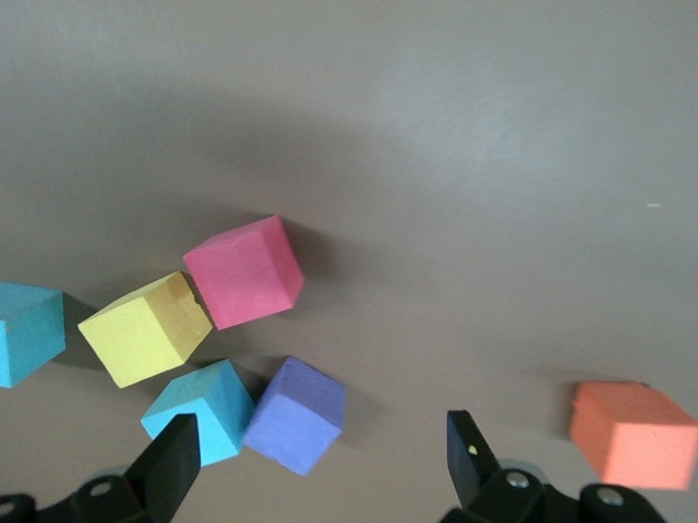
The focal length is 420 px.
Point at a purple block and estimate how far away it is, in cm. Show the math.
Pixel: (295, 414)
Endpoints: (276, 460), (323, 373)
Size in pixels = sqrt((323 - 276)^2 + (460 - 373)^2) = 99 px
True size ≈ 7.8 cm
Depth = focal length * true size / size in pixels = 420 * 7.8 / 99 = 33.1 cm
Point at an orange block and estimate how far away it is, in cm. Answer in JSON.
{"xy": [633, 434], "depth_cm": 31.3}
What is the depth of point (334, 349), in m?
0.370
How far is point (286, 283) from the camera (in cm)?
29.9
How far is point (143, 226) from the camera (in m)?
0.345
